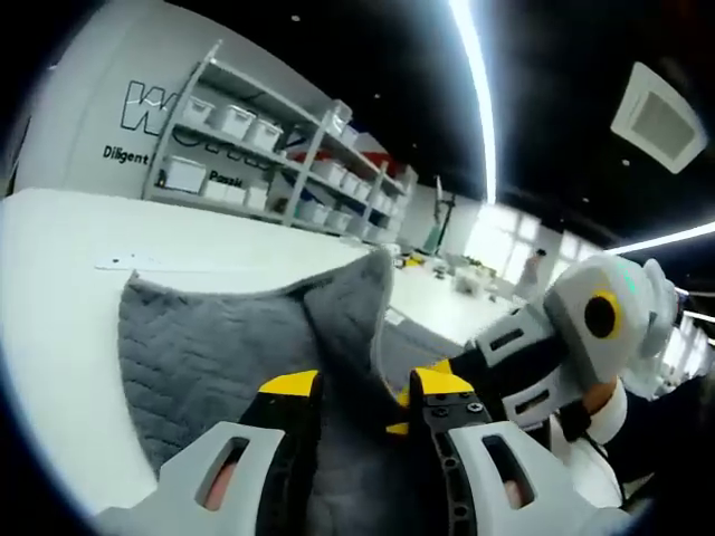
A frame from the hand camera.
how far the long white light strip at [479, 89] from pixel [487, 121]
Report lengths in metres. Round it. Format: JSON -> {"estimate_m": 0.6}
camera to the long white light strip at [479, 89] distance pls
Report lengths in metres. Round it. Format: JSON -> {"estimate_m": 1.6}
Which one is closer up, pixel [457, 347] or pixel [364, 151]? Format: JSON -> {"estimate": "pixel [457, 347]"}
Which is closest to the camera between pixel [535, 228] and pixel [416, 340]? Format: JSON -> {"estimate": "pixel [416, 340]"}
